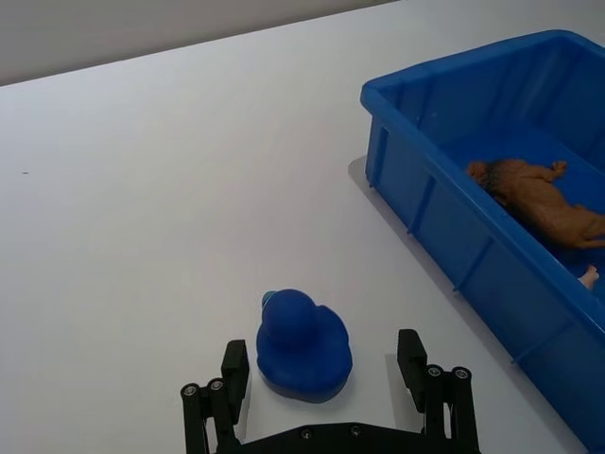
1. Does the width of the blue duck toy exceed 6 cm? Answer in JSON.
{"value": false}
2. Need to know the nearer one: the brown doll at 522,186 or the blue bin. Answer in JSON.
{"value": "brown doll"}
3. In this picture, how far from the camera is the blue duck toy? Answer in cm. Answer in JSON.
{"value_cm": 16.6}
